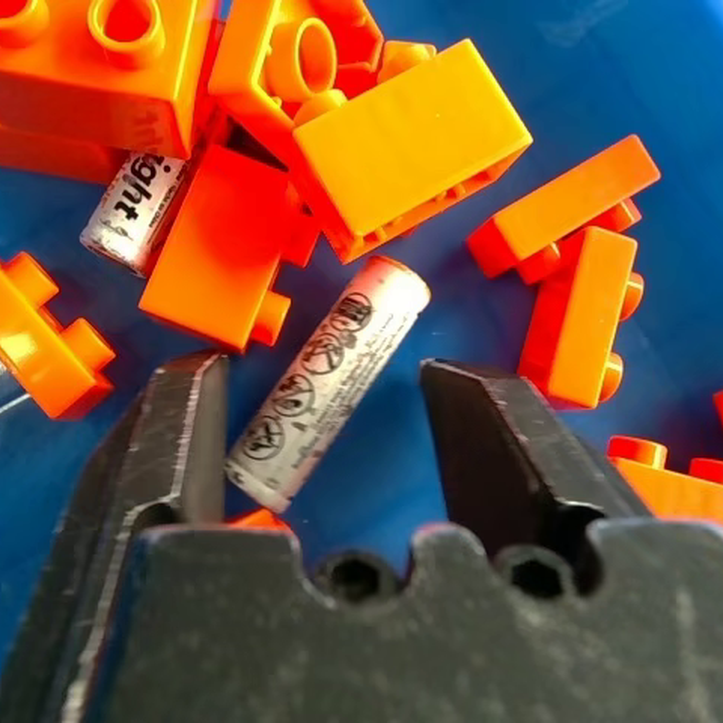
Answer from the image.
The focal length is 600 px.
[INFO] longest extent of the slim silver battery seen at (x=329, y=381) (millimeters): 48
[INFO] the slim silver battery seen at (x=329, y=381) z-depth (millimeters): 102
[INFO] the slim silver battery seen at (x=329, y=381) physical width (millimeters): 13
